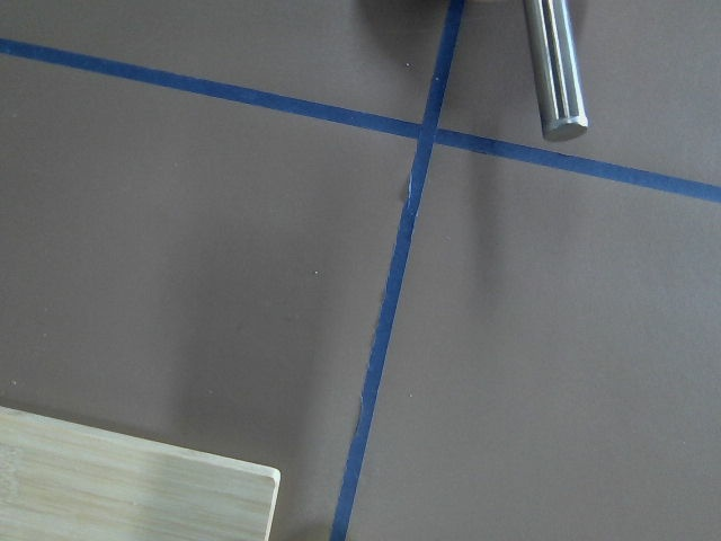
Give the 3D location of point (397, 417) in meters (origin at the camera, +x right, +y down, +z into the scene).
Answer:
(0.023, 0.096, 0.337)

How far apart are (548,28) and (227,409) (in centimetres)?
28.4

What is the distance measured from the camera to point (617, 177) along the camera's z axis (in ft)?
1.100

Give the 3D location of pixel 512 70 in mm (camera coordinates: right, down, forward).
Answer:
(98, -129, 339)

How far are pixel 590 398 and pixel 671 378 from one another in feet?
0.175

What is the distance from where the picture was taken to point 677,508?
0.330 m

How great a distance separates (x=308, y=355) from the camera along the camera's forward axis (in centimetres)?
34.0

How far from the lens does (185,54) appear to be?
346mm

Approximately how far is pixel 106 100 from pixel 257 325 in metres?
0.181

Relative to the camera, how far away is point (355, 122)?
341 millimetres

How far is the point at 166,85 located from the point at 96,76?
1.90 inches

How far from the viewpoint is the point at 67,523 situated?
12.93 inches

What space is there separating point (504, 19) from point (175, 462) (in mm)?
354

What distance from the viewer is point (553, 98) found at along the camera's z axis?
226mm

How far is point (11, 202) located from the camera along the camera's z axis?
348mm

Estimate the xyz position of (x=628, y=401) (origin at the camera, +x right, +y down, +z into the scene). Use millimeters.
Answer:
(170, 85, 333)

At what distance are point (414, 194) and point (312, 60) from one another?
4.37 inches

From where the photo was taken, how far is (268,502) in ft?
1.068
